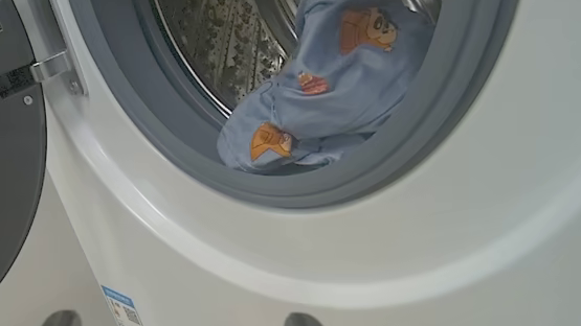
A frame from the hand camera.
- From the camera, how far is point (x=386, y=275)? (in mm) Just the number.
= 383
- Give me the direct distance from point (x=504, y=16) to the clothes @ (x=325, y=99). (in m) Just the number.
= 0.136
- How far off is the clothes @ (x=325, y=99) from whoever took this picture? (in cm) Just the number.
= 39.6
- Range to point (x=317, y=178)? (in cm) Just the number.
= 38.0
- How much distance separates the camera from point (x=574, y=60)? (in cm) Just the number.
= 27.5
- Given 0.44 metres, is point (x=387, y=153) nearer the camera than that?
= Yes
